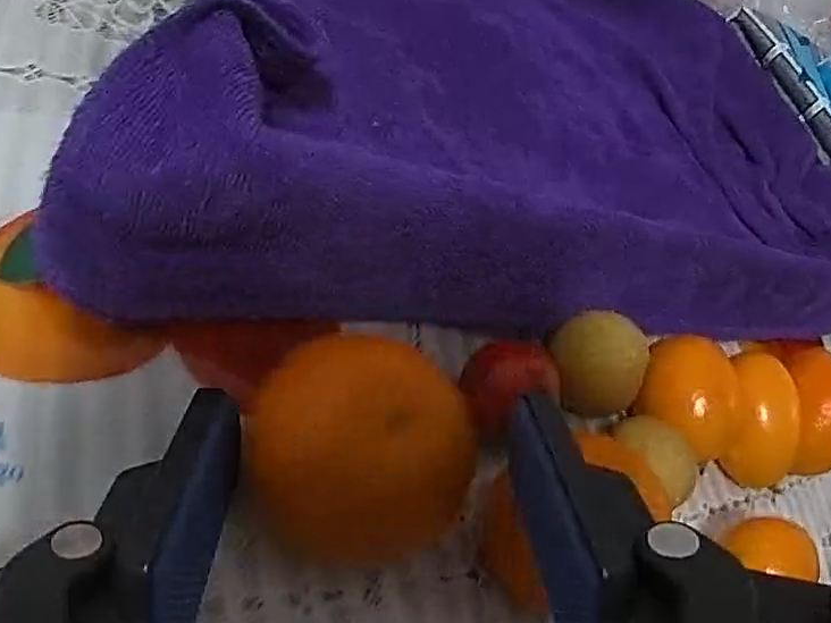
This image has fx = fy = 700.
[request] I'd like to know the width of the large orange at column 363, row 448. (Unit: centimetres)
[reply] Approximately 3.8 centimetres.
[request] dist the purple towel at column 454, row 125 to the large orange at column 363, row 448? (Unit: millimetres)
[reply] Approximately 133 millimetres.
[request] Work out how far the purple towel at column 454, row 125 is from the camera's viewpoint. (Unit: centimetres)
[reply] Approximately 21.6 centimetres.
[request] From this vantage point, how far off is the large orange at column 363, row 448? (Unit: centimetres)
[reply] Approximately 10.3 centimetres.
